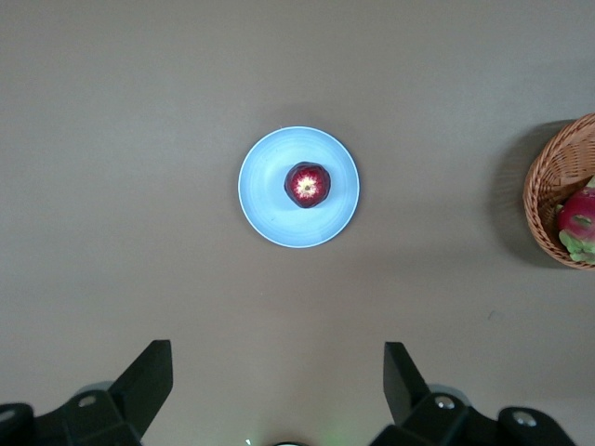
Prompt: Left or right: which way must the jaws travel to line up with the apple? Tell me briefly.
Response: Confirmed: right.

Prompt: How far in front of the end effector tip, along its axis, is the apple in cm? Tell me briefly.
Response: 37.6 centimeters.

